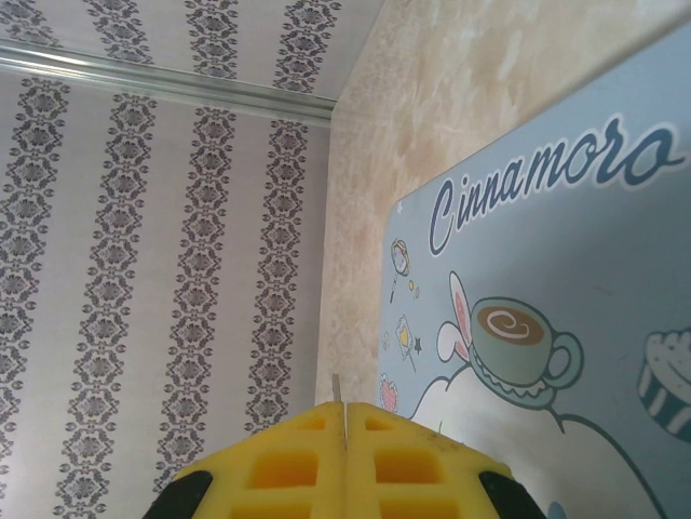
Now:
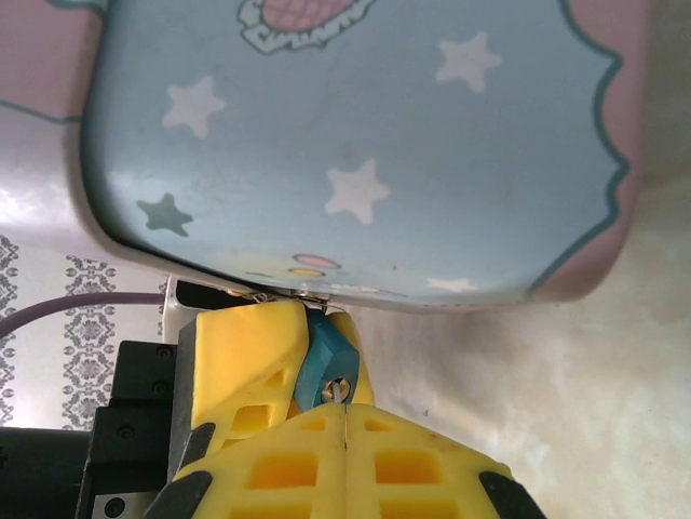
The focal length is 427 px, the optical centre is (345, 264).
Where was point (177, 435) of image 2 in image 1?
out of view
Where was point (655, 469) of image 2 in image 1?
out of view
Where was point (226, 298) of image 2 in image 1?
hidden
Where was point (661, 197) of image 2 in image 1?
out of view
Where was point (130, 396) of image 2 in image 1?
out of view
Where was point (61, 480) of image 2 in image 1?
out of view
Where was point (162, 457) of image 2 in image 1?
out of view
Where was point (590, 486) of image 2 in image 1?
out of view
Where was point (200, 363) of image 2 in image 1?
out of view
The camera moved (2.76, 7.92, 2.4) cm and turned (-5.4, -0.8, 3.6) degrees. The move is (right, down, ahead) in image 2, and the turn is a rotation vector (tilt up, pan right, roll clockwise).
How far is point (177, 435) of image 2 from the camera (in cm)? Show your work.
Same point in image 1: out of view, so can't triangulate
Estimated depth ≈ 12.5 cm
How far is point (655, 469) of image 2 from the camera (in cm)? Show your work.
Same point in image 1: out of view, so can't triangulate
Estimated depth ≈ 10.9 cm
